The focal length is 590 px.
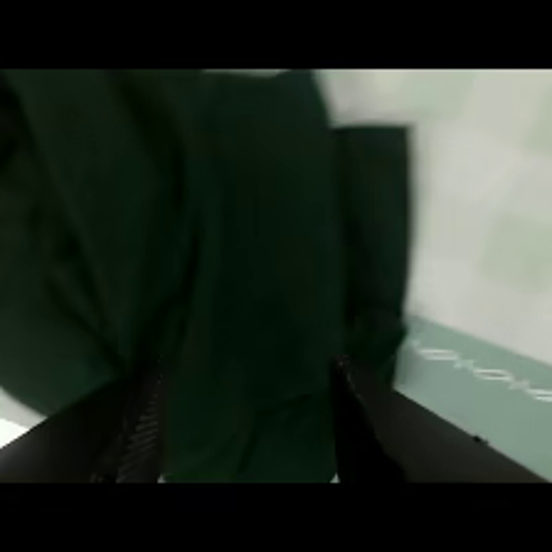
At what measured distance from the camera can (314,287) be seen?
34.6cm

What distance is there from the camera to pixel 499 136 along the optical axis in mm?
345

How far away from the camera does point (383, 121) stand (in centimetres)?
34.9

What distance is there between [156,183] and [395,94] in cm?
14.9

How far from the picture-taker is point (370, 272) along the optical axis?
36.0cm

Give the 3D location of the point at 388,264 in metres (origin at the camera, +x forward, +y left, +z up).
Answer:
(0.360, -0.079, 0.013)

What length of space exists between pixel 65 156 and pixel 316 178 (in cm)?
14.3

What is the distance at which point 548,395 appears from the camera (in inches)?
14.42

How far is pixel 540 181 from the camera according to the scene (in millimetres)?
347

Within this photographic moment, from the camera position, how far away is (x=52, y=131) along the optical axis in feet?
1.097

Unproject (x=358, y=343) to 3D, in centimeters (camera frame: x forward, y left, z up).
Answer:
(36.3, -6.2, -3.6)

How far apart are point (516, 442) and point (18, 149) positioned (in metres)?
0.354

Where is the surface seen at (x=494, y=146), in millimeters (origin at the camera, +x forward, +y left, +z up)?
(346, -138, 81)

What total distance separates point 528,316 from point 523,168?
3.51 inches

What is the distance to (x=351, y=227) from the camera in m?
0.355

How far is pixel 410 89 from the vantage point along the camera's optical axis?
345mm

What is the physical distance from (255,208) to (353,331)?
0.097 meters

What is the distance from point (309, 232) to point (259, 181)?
1.62 inches
